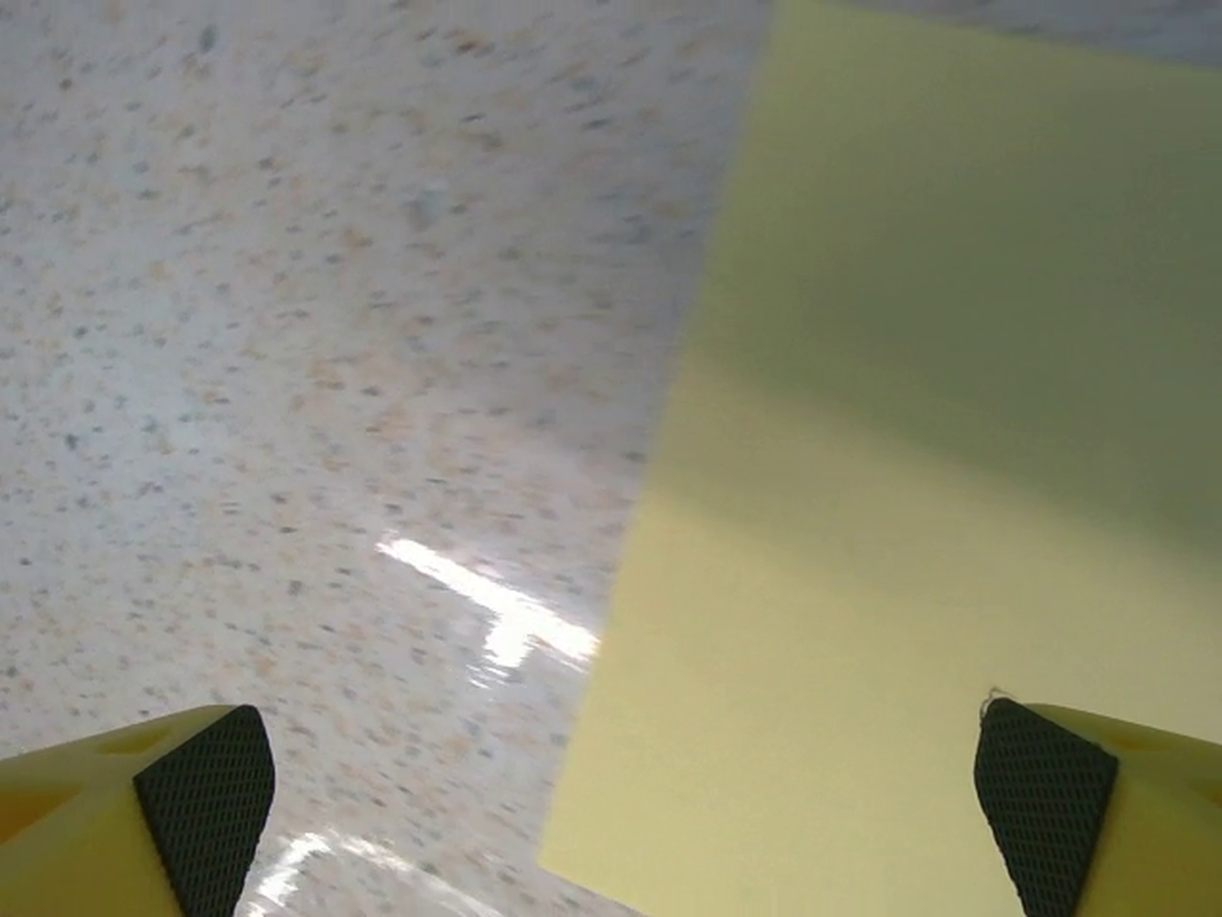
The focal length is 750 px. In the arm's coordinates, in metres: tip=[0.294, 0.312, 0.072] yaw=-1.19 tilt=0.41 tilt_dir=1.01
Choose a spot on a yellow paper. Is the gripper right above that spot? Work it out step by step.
Yellow paper: pixel (936, 486)
Where the gripper would land: (699, 593)
Offset right in the image ≈ 0.045 m
Offset up in the image ≈ 0.023 m
Image right, in the arm's axes = (cos(yaw), sin(yaw)) = (cos(-1.19), sin(-1.19)) = (0.372, -0.928)
Image up, in the arm's axes = (-sin(yaw), cos(yaw)) = (0.928, 0.372)
Move = offset right * image right + offset up * image up = 0.045 * (0.372, -0.928) + 0.023 * (0.928, 0.372) = (0.038, -0.033) m
New position = tip + move = (0.294, 0.312) + (0.038, -0.033) = (0.332, 0.279) m
Length of the move = sqrt(0.038^2 + (-0.033)^2) = 0.050 m
Lined up (within 0.02 m)? 0.050 >= 0.02, so no
